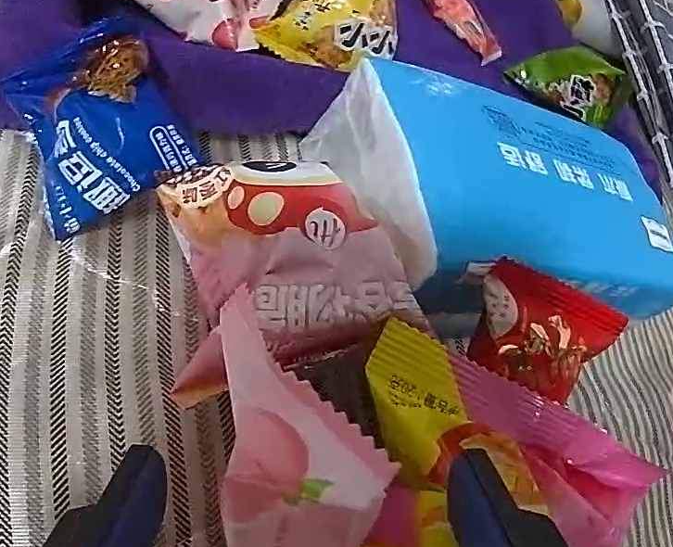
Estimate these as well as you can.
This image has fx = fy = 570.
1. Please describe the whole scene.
Several colourful wrapped snacks lie on a striped fabric, around a light blue pack with a white end. A purple cloth is spread behind them with more packets on it. Two dark gripper fingers reach in from the bottom edge.
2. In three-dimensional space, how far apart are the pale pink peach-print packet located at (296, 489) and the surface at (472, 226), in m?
0.090 m.
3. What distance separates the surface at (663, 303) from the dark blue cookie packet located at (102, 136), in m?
0.228 m.
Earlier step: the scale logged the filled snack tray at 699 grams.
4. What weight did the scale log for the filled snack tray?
The scale logged 699 grams for the filled snack tray.
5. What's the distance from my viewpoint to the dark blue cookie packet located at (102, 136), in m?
0.152 m.
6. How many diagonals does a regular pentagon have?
A regular pentagon has five diagonals.
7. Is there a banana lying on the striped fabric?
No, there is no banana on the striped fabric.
